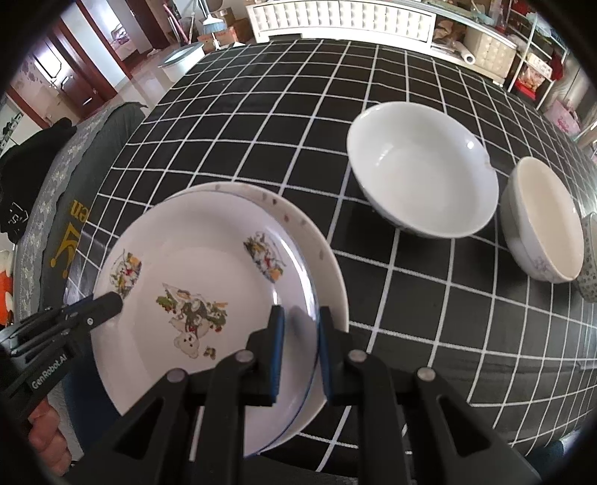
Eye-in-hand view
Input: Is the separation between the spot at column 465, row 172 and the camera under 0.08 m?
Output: no
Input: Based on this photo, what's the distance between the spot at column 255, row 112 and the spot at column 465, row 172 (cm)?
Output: I get 22.9 cm.
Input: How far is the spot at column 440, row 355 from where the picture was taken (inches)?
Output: Approximately 5.3 in.
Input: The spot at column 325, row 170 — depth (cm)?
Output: Estimated at 19.2 cm.
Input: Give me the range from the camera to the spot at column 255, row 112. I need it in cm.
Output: It's 23.0 cm away.
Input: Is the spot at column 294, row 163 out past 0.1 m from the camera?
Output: yes
